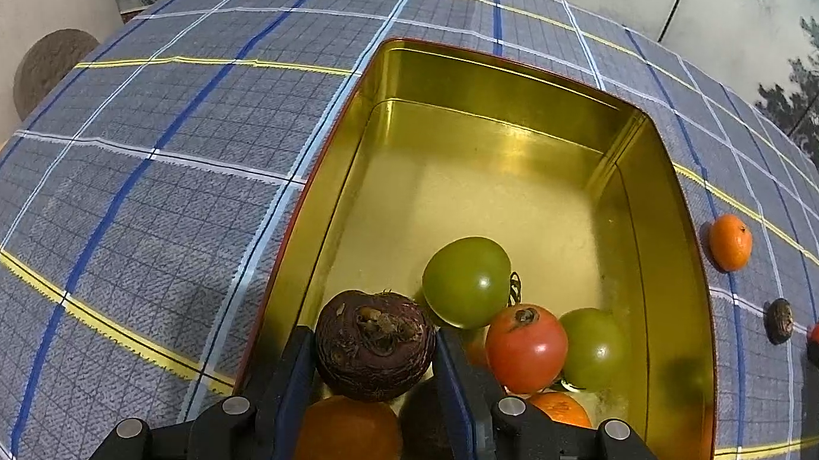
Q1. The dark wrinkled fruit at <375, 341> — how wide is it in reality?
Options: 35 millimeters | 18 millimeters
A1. 35 millimeters

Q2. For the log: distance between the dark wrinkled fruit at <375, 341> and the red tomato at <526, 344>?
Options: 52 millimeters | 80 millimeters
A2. 52 millimeters

